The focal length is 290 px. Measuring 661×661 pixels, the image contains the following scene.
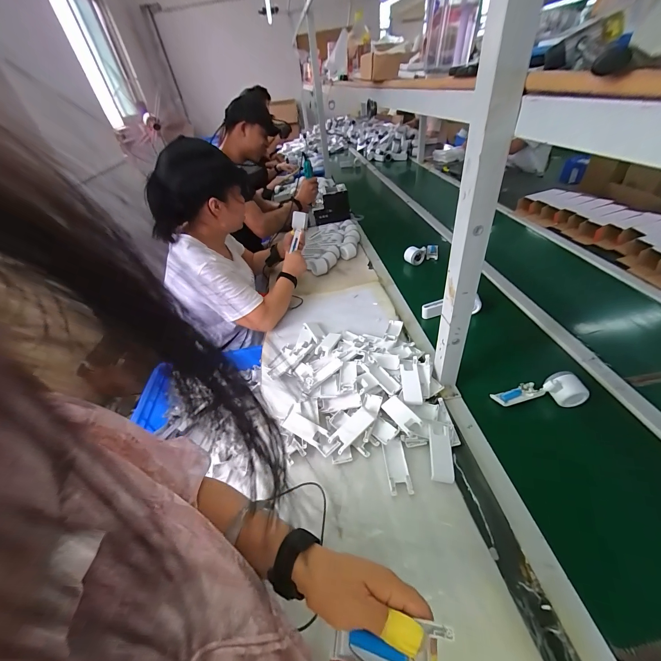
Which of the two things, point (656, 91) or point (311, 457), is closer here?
point (656, 91)

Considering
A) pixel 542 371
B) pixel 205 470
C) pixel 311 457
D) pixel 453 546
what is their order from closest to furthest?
pixel 205 470
pixel 453 546
pixel 311 457
pixel 542 371

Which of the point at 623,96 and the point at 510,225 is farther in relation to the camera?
the point at 510,225

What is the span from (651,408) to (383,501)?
584mm

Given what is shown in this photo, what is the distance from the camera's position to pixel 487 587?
41.1 centimetres

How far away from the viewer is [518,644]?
1.207ft

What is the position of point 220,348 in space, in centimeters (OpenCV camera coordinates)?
(-36.0, 6.0, 97.0)

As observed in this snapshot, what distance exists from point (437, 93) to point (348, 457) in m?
0.681

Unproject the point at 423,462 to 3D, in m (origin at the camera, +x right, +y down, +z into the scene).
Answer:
(0.171, 0.242, 0.542)

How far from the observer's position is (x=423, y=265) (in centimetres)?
109.5

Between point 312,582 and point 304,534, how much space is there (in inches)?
1.63

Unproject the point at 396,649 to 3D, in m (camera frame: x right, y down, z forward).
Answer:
(0.053, 0.258, 0.238)

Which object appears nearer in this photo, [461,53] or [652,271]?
[461,53]

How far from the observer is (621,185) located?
199.2 cm

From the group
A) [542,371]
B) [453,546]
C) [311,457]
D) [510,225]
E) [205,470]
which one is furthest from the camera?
[510,225]

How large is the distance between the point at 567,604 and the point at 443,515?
0.170m

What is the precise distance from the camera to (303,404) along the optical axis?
645 millimetres

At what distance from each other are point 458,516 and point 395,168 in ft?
7.681

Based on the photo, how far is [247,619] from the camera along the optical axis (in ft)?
0.752

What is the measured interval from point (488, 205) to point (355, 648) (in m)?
0.517

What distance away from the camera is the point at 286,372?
0.735m

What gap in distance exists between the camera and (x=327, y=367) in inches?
27.61

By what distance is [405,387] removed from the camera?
25.24 inches
